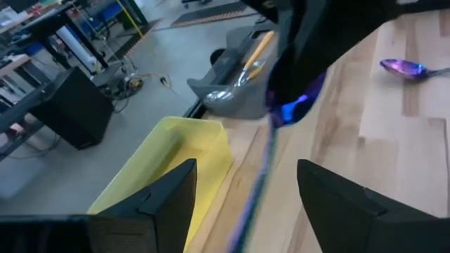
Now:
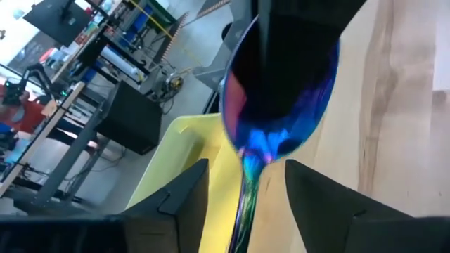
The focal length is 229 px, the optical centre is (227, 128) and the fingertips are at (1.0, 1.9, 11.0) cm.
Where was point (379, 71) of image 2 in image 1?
[328, 116]
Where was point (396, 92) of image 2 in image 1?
[337, 132]
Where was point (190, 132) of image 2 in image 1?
[174, 132]
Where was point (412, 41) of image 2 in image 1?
[351, 101]
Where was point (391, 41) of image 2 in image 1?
[338, 98]
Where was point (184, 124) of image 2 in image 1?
[171, 123]
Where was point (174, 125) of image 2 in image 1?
[162, 122]
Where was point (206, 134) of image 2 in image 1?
[187, 136]
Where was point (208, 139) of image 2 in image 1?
[188, 141]
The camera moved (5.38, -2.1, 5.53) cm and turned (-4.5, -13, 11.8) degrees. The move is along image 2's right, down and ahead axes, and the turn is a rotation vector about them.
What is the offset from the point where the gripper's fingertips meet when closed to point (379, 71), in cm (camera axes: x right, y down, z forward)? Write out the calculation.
In image 1: (328, 116)
Lens distortion: small
Corrected for the turn = (328, 116) rotated by (4.5, 13, -11.8) degrees = (392, 65)
Parallax in x = 392 − 379 = 13 px
Pixels from centre = 392 − 227 = 165 px
Depth = (focal length × move right − pixels from centre × move ahead) ÷ parallax = (229 × 5.38 − 165 × 5.53) ÷ 13 = (1232.02 − 912.45) ÷ 13 = 319.57 ÷ 13 = 24.6 cm
Right of the camera ≈ 16.6 cm
Down from the camera ≈ -6.2 cm
From the fingertips = (right, down, depth) − fingertips = (16.6, -6.2, 24.6) − (1.0, 1.9, 11.0) = (15.6, -8.1, 13.6) cm
If I closed now, would that point be between the fingertips? no
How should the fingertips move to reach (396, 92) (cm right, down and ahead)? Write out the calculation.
In image 1: (337, 132)
Lens distortion: small
Corrected for the turn = (337, 132) rotated by (4.5, 13, -11.8) degrees = (407, 81)
Parallax in x = 407 − 396 = 11 px
Pixels from centre = 407 − 227 = 180 px
Depth = (focal length × move right − pixels from centre × move ahead) ÷ parallax = (229 × 5.38 − 180 × 5.53) ÷ 11 = (1232.02 − 995.4) ÷ 11 = 236.62 ÷ 11 = 21.5 cm
Right of the camera ≈ 16.2 cm
Down from the camera ≈ -3.4 cm
From the fingertips = (right, down, depth) − fingertips = (16.2, -3.4, 21.5) − (1.0, 1.9, 11.0) = (15.2, -5.3, 10.5) cm
If I closed now, would that point be between the fingertips? no
